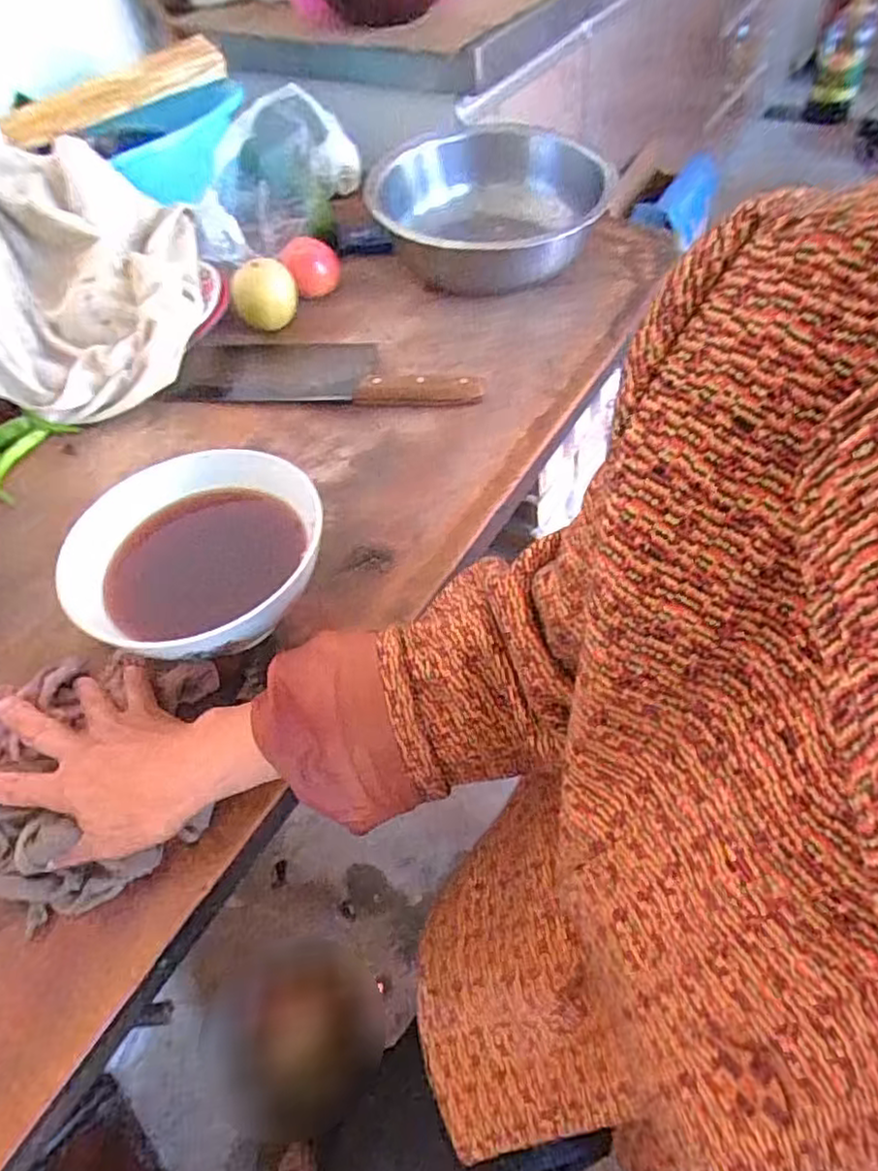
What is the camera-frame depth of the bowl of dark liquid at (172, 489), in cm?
48.7
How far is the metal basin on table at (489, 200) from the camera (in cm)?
75.6
